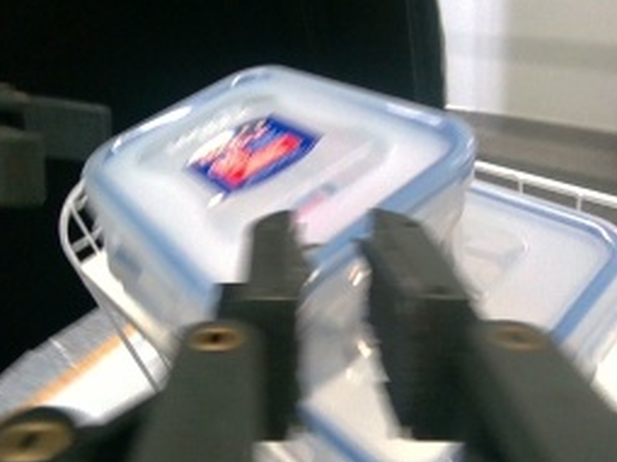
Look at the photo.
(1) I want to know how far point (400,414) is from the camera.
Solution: 8 cm
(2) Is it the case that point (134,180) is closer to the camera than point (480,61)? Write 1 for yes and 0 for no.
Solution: 1
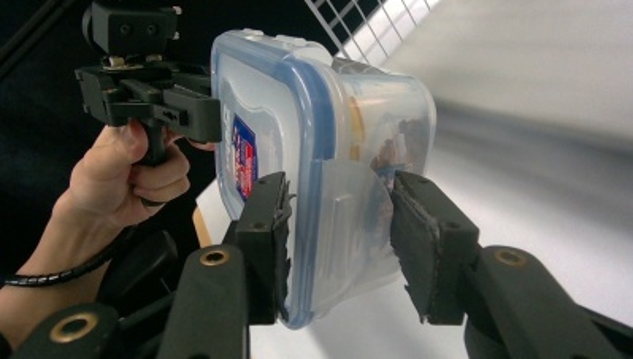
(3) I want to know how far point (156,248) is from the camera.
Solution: 45 cm
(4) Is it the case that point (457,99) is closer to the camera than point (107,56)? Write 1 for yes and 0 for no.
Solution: 0
